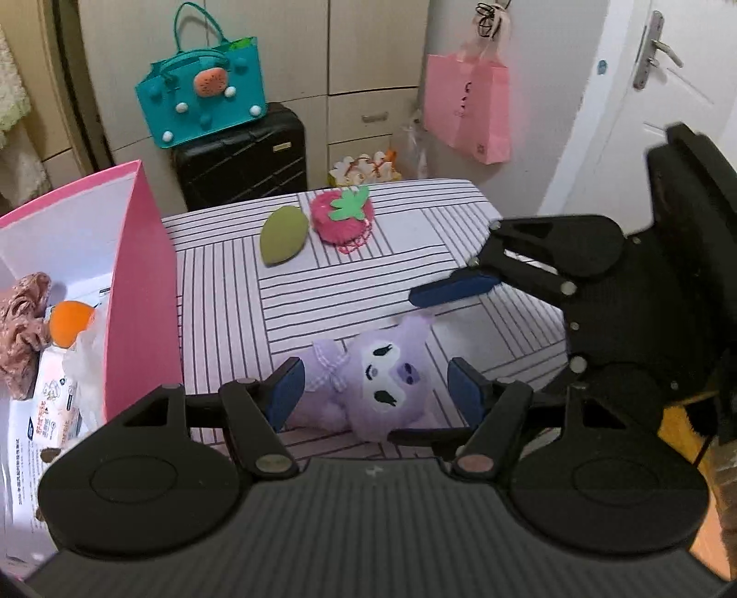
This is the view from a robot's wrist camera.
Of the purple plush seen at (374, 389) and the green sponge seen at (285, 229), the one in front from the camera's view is the purple plush.
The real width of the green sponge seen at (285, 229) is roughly 0.041 metres.
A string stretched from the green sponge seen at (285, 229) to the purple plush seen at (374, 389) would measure 0.159 metres.
